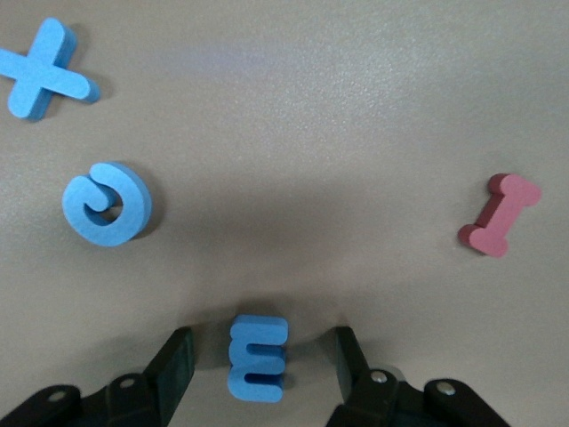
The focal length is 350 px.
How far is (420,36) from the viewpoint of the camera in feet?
0.42

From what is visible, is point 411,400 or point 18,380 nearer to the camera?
point 411,400

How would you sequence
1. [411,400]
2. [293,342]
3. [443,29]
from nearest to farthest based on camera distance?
[411,400], [443,29], [293,342]

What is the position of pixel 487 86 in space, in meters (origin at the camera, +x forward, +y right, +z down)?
(0.131, 0.078, -0.049)

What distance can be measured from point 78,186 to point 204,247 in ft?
0.17

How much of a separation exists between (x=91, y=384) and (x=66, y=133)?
109 millimetres

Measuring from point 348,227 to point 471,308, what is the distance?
0.07 metres

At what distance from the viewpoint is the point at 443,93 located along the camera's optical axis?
132mm

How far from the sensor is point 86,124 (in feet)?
0.44

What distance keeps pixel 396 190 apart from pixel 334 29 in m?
0.07

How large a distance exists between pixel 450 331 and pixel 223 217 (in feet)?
0.36

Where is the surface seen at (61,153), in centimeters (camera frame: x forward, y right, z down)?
(13.5, -8.9, -2.4)

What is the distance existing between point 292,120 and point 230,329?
0.289 feet

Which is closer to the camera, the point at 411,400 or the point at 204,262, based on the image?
the point at 411,400

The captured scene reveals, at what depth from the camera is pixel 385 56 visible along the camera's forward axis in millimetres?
129

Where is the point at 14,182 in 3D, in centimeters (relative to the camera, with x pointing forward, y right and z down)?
(13.7, -10.9, -1.3)

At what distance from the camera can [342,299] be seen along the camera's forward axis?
0.479 feet

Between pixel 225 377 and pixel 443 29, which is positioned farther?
pixel 225 377

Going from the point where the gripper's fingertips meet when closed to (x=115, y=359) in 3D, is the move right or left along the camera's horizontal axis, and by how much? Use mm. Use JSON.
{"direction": "left", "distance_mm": 65}

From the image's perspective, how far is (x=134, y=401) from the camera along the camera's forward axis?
100 mm

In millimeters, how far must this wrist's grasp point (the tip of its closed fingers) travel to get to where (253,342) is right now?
22

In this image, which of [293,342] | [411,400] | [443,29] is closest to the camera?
[411,400]

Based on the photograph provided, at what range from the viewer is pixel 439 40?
0.13m

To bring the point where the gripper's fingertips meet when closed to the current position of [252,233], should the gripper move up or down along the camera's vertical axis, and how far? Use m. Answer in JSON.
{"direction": "up", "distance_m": 0.052}

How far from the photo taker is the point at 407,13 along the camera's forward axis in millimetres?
127

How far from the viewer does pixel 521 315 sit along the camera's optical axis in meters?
0.15

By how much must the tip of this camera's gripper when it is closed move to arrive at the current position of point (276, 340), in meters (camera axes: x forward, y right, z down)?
(-0.021, 0.007, -0.008)
